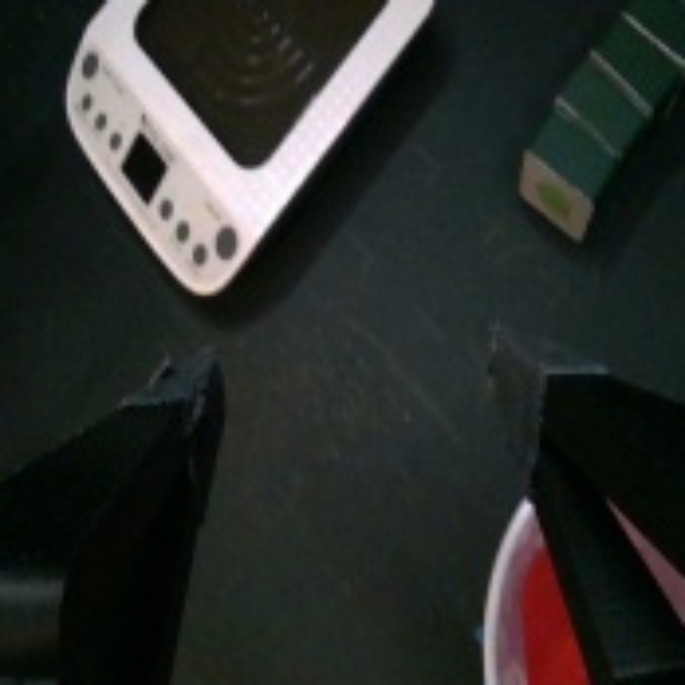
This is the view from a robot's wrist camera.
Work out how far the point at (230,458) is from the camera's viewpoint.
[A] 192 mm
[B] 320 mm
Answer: [B]
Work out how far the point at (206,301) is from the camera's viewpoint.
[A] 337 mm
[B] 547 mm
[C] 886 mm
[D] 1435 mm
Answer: [A]
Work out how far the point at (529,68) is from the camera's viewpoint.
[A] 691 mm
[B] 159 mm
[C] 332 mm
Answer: [C]
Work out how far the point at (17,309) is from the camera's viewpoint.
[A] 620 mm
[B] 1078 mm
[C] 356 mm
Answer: [C]
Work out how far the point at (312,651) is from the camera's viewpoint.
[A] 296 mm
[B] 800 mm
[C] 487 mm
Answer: [A]
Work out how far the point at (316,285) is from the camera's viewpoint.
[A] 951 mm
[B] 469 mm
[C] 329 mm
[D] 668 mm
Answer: [C]
